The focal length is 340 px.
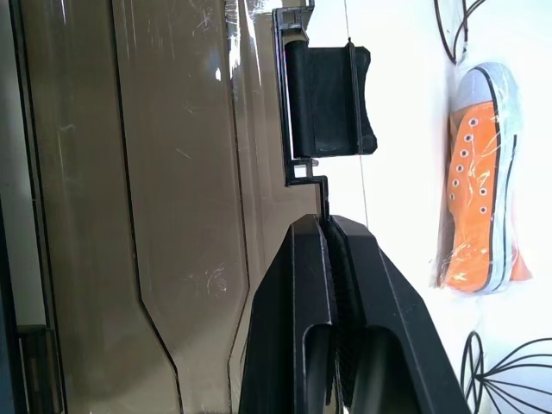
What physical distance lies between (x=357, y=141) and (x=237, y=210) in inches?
1.98

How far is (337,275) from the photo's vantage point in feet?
0.241

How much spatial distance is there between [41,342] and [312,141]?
10.1cm

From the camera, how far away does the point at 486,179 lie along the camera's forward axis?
32.7 centimetres

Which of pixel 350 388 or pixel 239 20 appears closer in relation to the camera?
pixel 350 388

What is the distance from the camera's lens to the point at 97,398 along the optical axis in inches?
4.45

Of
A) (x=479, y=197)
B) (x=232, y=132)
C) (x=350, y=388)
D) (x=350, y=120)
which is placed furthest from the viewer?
(x=479, y=197)

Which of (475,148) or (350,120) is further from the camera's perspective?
(475,148)

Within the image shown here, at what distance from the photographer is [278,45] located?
0.090 m

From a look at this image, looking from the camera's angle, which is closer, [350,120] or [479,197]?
[350,120]

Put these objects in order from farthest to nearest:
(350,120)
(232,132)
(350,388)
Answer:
(232,132)
(350,120)
(350,388)

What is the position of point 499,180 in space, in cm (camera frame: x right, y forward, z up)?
(21.9, 32.3, 2.5)

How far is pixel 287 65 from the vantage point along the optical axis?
90 millimetres

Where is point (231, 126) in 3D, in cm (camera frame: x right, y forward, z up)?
(-1.4, 12.3, 2.9)

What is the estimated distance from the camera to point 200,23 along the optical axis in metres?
0.121

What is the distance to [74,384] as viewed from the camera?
0.109 m

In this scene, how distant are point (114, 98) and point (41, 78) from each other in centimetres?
2.1

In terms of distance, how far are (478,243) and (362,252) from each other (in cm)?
32.2

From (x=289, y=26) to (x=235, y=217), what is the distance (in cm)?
6.3

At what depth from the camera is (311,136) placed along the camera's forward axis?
0.092 metres

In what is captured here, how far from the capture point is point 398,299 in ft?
0.210

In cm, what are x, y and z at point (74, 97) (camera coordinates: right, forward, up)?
(-6.2, 10.6, 3.4)
